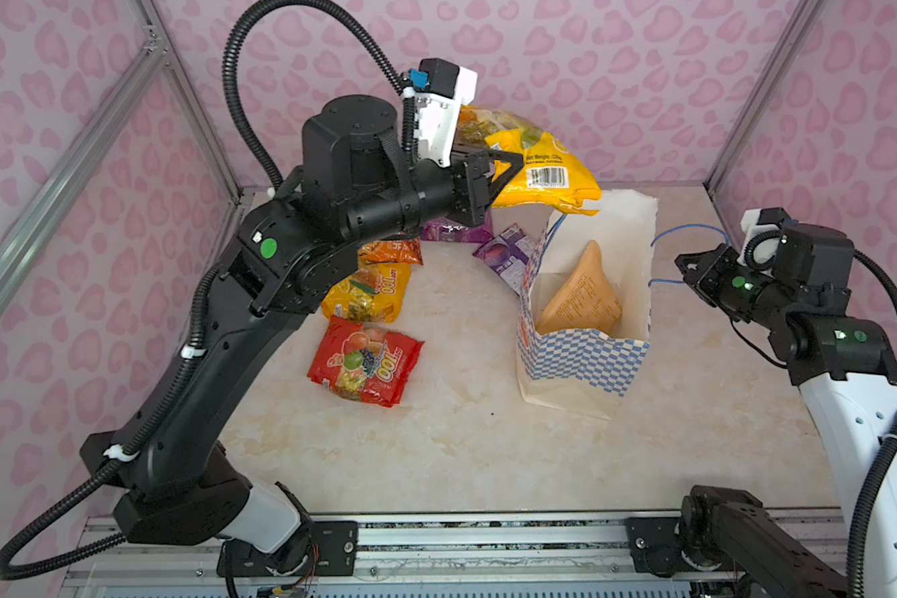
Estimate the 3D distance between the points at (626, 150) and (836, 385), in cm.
81.4
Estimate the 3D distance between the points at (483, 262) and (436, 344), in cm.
20.9
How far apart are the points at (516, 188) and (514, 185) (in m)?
0.004
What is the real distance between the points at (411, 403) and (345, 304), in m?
0.222
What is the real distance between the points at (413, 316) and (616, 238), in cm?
42.1
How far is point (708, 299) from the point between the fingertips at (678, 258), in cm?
9.9
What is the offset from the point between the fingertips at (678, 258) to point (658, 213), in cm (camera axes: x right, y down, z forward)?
0.4, -7.0, 7.9
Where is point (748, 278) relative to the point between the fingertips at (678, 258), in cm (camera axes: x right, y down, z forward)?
2.5, 1.7, -13.0
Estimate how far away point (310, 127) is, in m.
0.362
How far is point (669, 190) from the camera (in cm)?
123.1
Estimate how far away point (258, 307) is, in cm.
36.6
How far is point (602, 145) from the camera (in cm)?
118.4
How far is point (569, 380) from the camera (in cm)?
81.3
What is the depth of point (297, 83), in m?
1.032
